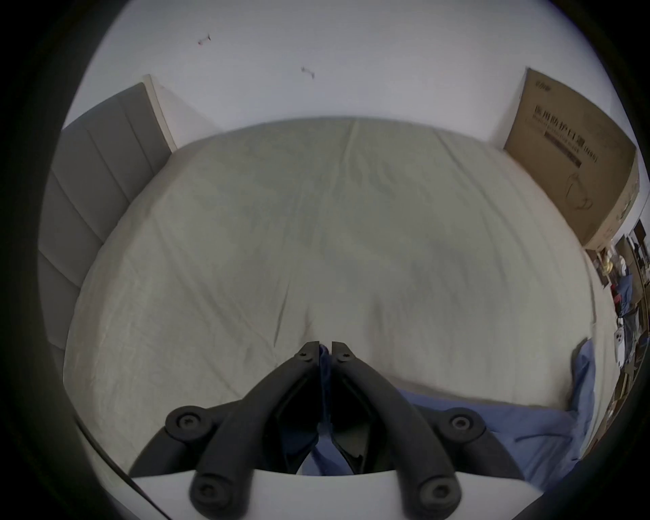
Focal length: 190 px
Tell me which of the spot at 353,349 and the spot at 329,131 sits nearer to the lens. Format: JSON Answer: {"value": "spot at 353,349"}
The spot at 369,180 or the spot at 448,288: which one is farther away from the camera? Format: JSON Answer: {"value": "spot at 369,180"}
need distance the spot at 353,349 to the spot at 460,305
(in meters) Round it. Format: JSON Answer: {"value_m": 0.13}
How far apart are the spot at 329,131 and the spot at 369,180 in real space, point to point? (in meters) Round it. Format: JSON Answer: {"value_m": 0.26}
